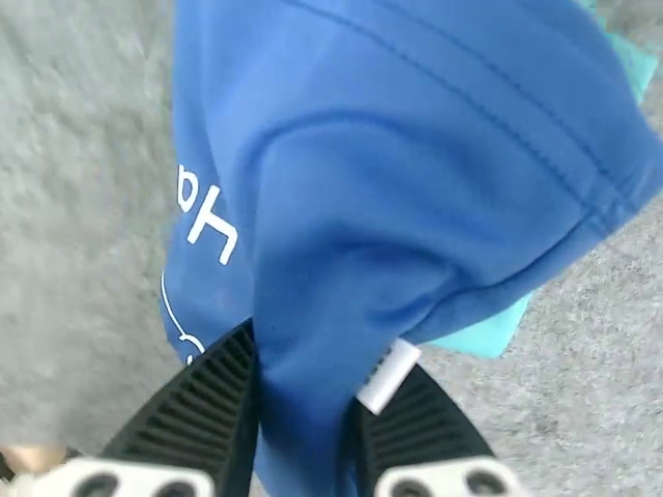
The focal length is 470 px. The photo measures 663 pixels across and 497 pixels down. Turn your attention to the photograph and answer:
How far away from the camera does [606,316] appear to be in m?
0.253

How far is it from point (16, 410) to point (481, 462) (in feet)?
0.866

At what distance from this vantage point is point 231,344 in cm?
11.1

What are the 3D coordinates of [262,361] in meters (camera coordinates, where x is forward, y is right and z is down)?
(0.110, -0.019, 0.027)

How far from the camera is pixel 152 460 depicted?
7.9cm

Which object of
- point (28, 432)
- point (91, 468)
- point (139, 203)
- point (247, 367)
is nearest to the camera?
point (91, 468)

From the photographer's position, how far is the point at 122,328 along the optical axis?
236mm

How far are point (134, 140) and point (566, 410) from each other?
271 mm

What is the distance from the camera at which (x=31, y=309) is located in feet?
0.750

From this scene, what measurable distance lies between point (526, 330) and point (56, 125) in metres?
0.248

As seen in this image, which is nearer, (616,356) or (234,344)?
(234,344)

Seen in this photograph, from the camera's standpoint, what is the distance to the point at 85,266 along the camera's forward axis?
0.734 ft

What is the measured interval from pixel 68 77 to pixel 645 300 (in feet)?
0.985

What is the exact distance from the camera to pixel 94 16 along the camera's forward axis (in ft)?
0.623

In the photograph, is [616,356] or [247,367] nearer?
[247,367]

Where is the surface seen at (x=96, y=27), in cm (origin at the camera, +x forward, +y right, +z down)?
(19.1, -10.0, -9.1)

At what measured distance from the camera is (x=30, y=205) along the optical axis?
21.2 cm

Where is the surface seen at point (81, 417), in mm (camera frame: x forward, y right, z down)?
(251, -140, 91)

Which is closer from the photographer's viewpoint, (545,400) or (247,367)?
(247,367)

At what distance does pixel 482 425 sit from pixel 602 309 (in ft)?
0.306

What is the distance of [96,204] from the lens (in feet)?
0.703

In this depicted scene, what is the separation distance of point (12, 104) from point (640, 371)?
343 millimetres

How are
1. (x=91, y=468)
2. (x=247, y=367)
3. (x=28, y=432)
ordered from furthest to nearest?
1. (x=28, y=432)
2. (x=247, y=367)
3. (x=91, y=468)
